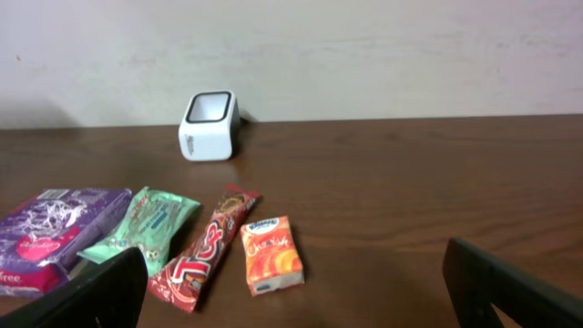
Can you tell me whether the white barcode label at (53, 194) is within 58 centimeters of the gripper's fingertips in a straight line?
Yes.
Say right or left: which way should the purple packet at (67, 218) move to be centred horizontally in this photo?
Right.
